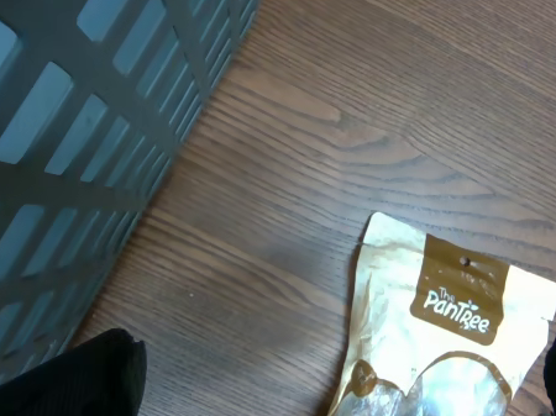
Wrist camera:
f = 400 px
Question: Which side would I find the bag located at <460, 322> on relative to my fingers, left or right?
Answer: right

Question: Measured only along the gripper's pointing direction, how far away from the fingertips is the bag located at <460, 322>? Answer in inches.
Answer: approximately 5.7 inches

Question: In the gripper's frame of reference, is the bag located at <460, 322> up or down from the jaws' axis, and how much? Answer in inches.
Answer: down by 4.7 inches

